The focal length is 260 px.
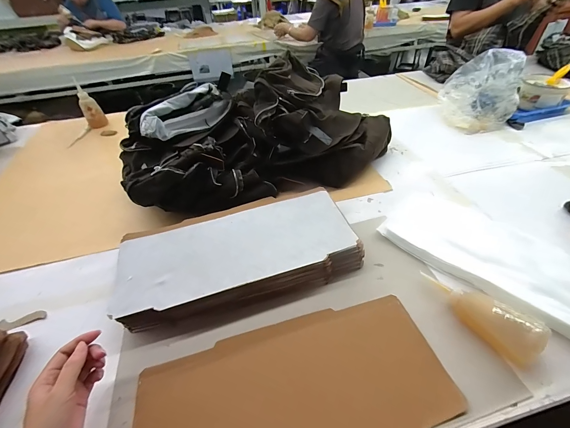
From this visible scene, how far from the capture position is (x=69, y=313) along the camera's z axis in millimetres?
463

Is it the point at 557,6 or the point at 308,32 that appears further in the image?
the point at 308,32

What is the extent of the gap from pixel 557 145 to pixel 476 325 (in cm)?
75.8

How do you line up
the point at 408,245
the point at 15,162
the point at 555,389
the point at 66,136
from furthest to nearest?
the point at 66,136 → the point at 15,162 → the point at 408,245 → the point at 555,389

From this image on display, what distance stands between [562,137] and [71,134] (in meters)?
1.612

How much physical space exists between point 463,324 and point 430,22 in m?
2.434

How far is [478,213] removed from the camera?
0.583 m

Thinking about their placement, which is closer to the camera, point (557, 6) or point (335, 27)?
point (557, 6)

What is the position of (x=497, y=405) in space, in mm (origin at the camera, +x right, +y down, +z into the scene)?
(273, 247, 341)

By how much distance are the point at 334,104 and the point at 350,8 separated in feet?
4.307

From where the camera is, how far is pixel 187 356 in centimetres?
40.7

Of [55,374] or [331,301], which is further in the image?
[331,301]

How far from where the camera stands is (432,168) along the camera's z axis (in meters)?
0.701

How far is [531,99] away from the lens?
883mm

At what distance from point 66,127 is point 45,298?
76.7cm

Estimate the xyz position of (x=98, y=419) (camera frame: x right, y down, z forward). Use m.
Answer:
(-0.255, 0.281, 0.361)

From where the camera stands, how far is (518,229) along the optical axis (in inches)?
21.08

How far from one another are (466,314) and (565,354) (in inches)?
5.46

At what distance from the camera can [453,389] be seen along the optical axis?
0.352 metres

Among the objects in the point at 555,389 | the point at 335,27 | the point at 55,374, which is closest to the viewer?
the point at 55,374

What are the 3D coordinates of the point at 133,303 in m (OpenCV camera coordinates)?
(-0.240, 0.142, 0.420)

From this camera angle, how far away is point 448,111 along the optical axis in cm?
87.8

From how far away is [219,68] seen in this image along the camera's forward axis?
1.869m
